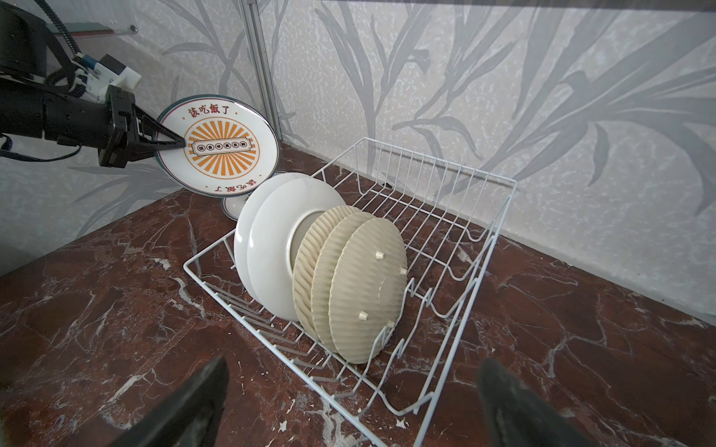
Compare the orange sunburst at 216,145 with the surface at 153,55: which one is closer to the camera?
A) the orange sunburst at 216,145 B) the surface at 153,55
A
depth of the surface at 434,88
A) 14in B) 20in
B
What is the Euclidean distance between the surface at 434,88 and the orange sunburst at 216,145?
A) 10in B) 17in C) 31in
B
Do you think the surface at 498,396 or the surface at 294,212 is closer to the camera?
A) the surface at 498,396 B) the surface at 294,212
A
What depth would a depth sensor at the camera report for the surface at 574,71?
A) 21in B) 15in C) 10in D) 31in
B
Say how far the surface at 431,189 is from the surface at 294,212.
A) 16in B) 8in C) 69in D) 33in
A
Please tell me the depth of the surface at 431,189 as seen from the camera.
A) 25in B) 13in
A
